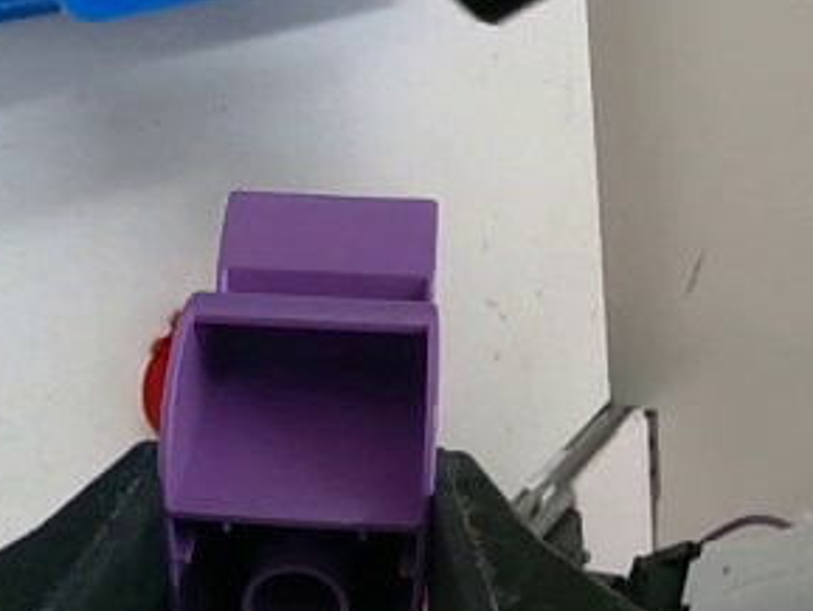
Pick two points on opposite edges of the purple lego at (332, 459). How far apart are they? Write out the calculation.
Physical size ≈ 3.2 cm
Opposite edges: (164, 453), (434, 463)
Size in the image = sqrt((434 - 164)^2 + (463 - 453)^2) = 270 px
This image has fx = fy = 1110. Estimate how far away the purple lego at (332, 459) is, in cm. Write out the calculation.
Distance = focal length * physical size / size in the image = 1110 * 3.2 / 270 = 13.2 cm
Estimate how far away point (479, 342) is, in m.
0.711
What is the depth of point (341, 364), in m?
0.145
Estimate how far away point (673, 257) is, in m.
0.988
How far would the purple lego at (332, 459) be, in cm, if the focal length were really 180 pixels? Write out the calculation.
Distance = focal length * physical size / size in the image = 180 * 3.2 / 270 = 2.1 cm
